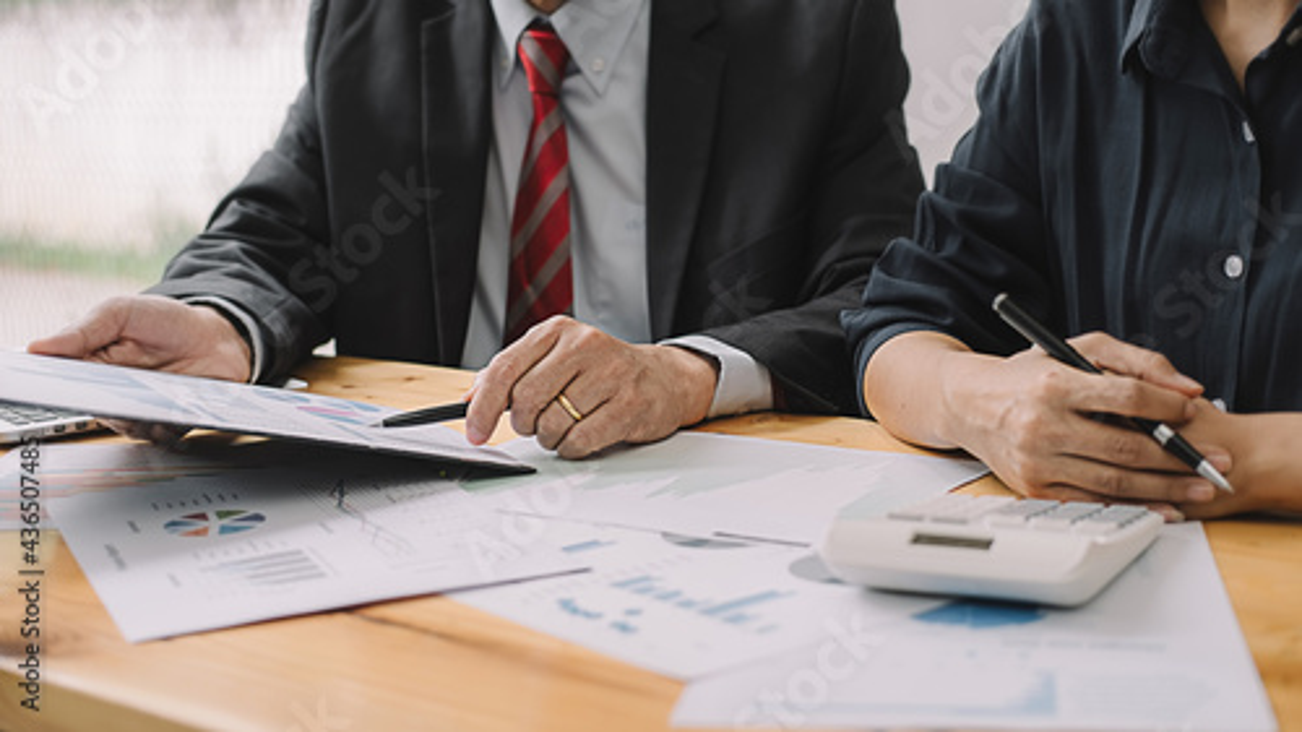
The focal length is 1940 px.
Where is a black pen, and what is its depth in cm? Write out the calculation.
Location: (1087, 366)
Opposite edges: (996, 298), (1232, 491)
Size in the image = sqrt((1232 - 996)^2 + (491 - 298)^2) = 305 px
Actual size ≈ 16.1 cm
Depth = focal length * actual size / size in the image = 1940 * 16.1 / 305 = 102.4 cm
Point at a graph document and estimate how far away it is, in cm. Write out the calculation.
Location: (285, 545)
Opposite edges: (76, 550), (576, 561)
Size in the image = sqrt((576 - 76)^2 + (561 - 550)^2) = 500 px
Actual size ≈ 24.1 cm
Depth = focal length * actual size / size in the image = 1940 * 24.1 / 500 = 93.5 cm
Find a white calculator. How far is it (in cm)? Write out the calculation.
Location: (990, 548)
Opposite edges: (818, 550), (1154, 537)
Size in the image = sqrt((1154 - 818)^2 + (550 - 537)^2) = 336 px
Actual size ≈ 14.5 cm
Depth = focal length * actual size / size in the image = 1940 * 14.5 / 336 = 83.7 cm
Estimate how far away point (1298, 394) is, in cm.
116.7
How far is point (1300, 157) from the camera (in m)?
1.15
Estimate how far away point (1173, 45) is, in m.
1.18
